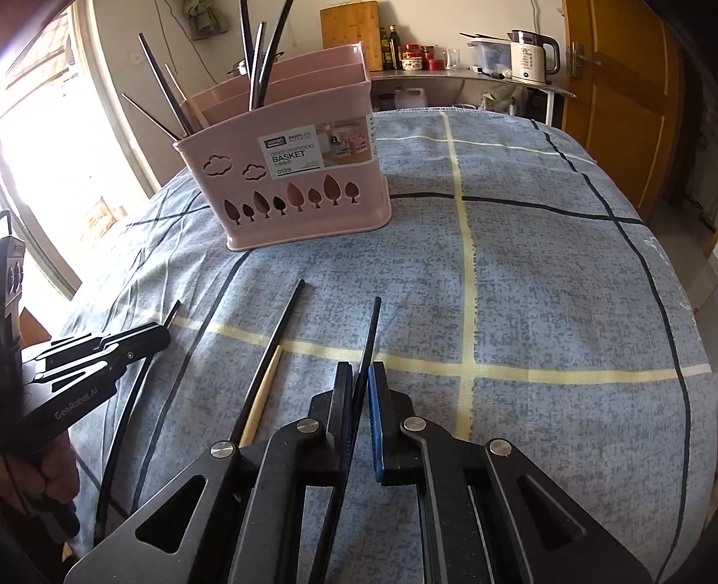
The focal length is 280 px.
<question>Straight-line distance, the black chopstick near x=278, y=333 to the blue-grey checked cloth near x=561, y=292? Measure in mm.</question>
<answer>Approximately 174 mm.</answer>
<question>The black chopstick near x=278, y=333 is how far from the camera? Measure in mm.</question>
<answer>Approximately 157 mm.</answer>
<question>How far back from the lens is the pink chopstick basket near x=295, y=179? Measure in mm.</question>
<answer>Approximately 177 mm.</answer>
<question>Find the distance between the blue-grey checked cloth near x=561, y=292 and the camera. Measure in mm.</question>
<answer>Approximately 135 mm.</answer>
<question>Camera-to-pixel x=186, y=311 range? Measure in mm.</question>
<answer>Approximately 185 mm.</answer>
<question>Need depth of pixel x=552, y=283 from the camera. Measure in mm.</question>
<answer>Approximately 140 mm.</answer>
